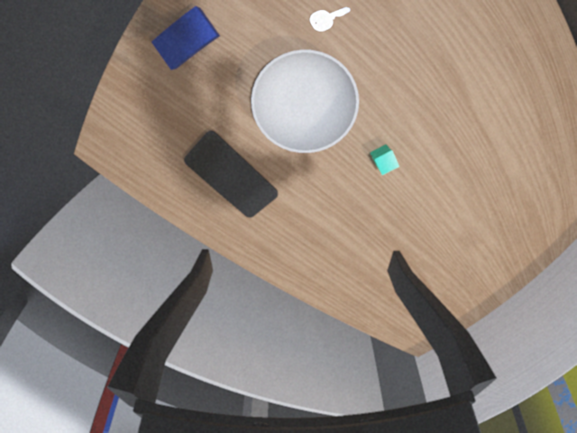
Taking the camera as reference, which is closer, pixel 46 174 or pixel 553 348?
pixel 553 348

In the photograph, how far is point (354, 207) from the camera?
0.460m

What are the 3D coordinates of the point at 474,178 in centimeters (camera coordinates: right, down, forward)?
(34.0, -7.0, 42.1)

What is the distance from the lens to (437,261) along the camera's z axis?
533 mm

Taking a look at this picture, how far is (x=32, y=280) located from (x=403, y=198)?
2.334 ft

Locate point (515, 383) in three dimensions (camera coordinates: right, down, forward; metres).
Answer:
(0.619, 0.457, 0.470)

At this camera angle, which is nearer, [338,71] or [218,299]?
[338,71]

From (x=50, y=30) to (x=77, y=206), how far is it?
1.109 metres

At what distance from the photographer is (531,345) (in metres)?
0.494

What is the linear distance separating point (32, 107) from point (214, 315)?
1.514 m

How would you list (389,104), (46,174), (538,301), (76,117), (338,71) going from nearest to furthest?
(338,71), (389,104), (538,301), (76,117), (46,174)

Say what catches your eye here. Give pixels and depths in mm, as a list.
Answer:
- key (325,19): 294 mm
- bowl (305,101): 360 mm
- block (384,159): 379 mm
- box (185,38): 291 mm
- phone (230,174): 420 mm

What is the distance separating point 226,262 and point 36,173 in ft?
4.874

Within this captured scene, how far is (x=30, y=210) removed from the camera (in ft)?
4.389

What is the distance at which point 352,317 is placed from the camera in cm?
63.9

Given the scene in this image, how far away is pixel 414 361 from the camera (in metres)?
2.302

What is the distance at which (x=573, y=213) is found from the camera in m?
0.457

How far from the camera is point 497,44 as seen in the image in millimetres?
286
